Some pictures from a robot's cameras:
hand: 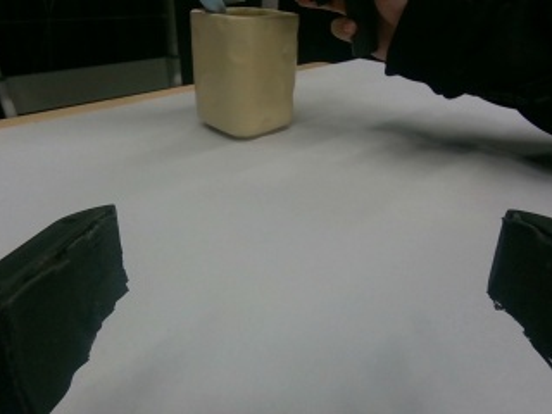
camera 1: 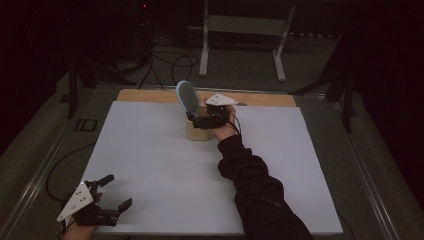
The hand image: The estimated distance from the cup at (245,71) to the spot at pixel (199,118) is 8 cm.
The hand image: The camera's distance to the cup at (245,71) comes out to 33 cm.
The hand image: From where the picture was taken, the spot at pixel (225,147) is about 36 cm away.
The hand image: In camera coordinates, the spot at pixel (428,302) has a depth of 20 cm.
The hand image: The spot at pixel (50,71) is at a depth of 160 cm.
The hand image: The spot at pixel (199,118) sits 39 cm from the camera.
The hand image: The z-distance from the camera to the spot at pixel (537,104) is 31 cm.
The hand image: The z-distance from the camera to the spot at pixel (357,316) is 19 cm.
